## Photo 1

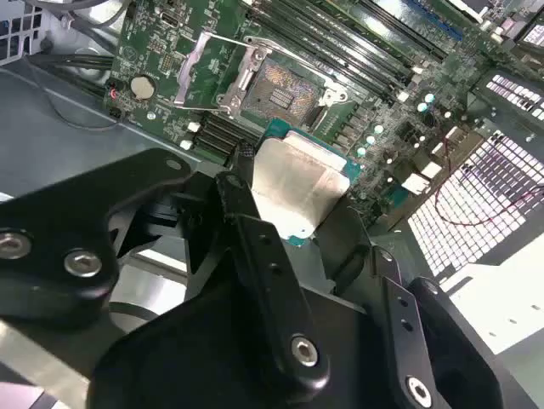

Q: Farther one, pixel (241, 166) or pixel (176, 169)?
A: Pixel (241, 166) is the farther one.
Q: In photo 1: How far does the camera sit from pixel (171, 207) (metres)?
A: I'd estimate 0.101 m.
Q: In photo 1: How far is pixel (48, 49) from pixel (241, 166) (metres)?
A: Straight line: 0.279 m.
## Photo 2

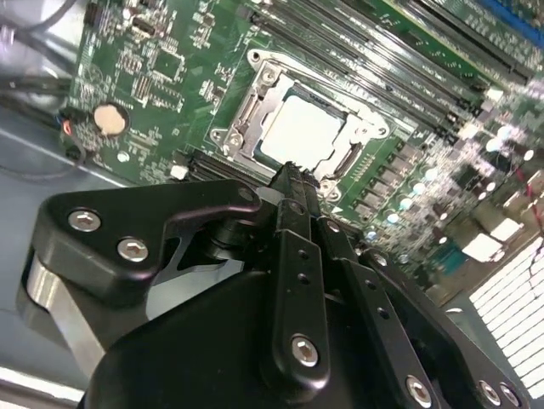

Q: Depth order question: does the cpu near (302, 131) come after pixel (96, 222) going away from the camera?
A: Yes
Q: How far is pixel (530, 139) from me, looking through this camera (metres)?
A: 0.221 m, roughly.
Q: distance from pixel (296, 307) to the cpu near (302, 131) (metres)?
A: approx 0.159 m
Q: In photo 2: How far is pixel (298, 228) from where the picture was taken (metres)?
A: 0.108 m from the camera.
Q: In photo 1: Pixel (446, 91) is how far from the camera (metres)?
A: Roughly 0.297 m from the viewpoint.
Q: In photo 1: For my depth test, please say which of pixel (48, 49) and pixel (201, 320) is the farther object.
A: Probably pixel (48, 49).
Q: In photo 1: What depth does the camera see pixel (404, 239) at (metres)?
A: It's roughly 0.323 m from the lens.
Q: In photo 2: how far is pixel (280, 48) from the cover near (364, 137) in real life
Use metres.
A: Around 0.076 m, point to point.
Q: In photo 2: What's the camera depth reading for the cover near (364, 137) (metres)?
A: Its depth is about 0.218 m.
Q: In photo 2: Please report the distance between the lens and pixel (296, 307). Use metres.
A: I'd estimate 0.072 m.
